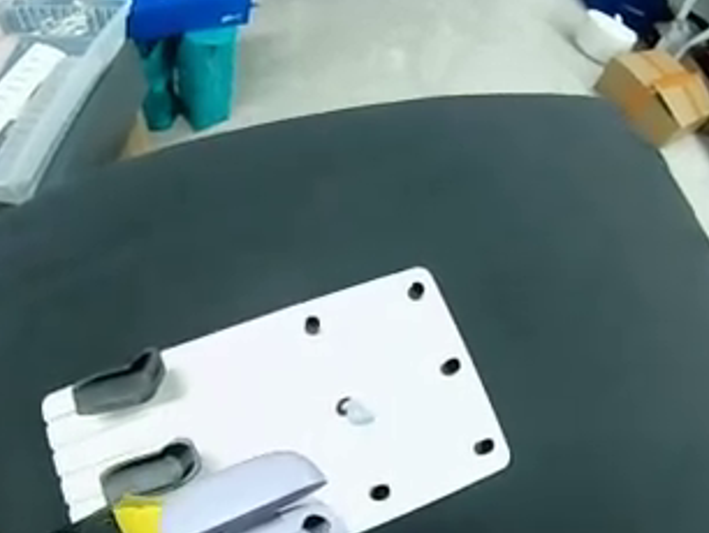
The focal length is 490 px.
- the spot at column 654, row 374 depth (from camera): 37.5 cm
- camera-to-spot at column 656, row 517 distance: 31.5 cm
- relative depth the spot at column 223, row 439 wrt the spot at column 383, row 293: -6.5 cm
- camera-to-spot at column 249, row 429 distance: 29.5 cm
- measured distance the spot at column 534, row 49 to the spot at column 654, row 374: 191.5 cm
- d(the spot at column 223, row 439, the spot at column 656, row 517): 35.8 cm
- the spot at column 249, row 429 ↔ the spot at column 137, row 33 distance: 114.7 cm
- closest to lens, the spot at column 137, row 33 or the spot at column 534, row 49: the spot at column 137, row 33
